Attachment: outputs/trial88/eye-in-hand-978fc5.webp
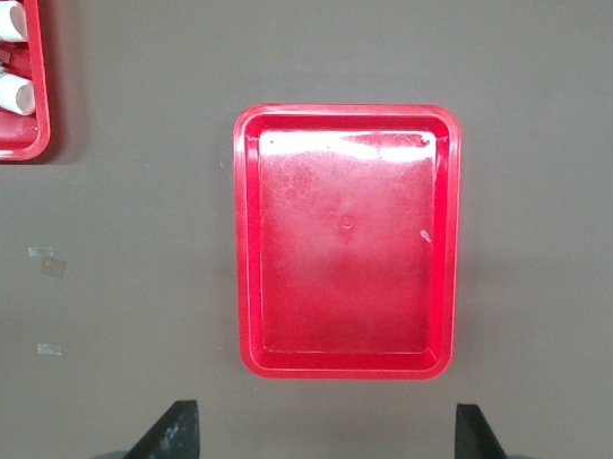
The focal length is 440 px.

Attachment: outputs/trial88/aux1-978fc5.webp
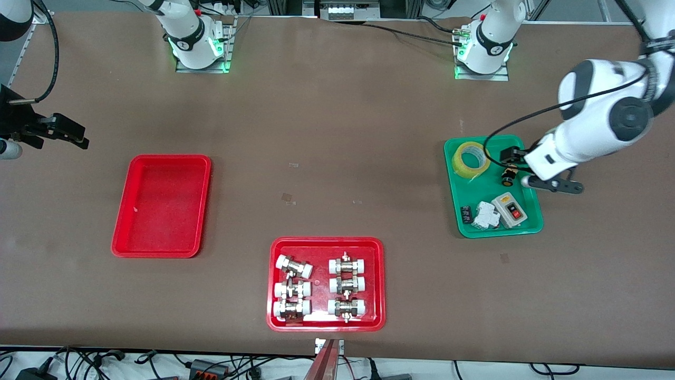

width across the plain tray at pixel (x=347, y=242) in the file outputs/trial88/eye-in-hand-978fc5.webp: 26.6 cm
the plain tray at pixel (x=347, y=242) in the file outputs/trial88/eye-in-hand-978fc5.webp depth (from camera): 55.2 cm
